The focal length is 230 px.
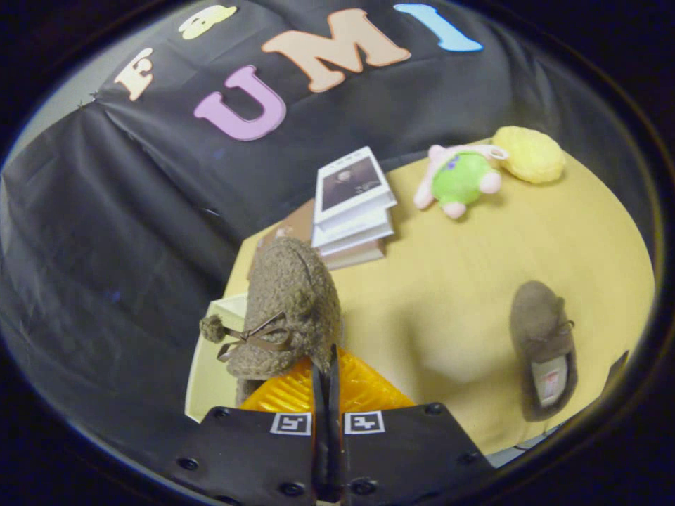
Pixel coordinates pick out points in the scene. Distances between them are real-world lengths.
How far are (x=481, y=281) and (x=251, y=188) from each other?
0.897 metres

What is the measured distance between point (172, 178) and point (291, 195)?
57.8 cm

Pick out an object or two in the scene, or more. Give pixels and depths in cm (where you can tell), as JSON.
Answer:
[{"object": "yellow worktop", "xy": [449, 296], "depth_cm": 32.6}, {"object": "pale cream wall", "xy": [210, 372], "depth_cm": 30.5}, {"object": "brown fuzzy shoe", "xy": [287, 310]}]

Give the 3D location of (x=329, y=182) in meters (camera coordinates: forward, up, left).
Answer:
(0.554, 0.203, 0.019)

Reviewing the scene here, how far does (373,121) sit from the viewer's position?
24.92 inches

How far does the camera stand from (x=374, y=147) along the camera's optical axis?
0.708 meters

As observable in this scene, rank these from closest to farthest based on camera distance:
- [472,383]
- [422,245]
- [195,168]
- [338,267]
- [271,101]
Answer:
[472,383]
[422,245]
[338,267]
[271,101]
[195,168]

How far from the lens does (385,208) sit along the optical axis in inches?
16.77

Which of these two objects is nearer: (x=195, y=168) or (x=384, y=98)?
(x=384, y=98)

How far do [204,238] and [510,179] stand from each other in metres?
1.095

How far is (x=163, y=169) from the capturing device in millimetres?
762

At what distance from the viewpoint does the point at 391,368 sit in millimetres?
298

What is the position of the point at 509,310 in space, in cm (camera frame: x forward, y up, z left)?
(25.5, -9.2, -24.9)

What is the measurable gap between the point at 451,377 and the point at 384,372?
103 mm

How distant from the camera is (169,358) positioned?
1.851 ft

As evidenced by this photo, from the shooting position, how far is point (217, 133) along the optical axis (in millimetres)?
686

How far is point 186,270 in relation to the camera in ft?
2.557

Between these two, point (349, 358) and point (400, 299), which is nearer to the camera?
point (349, 358)
